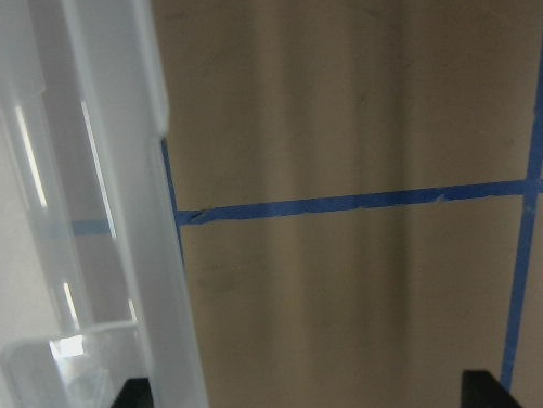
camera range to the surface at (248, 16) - 0.280 metres
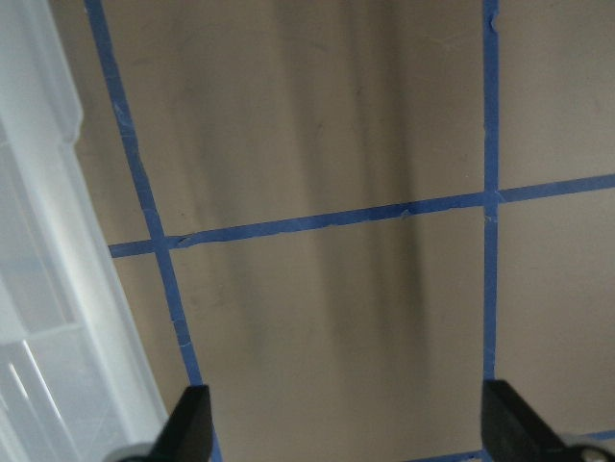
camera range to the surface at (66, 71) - 0.273 metres
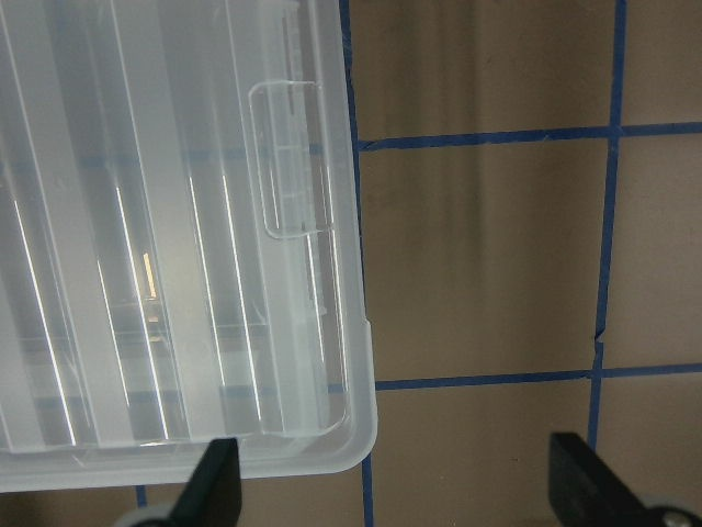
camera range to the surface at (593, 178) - 0.470 metres
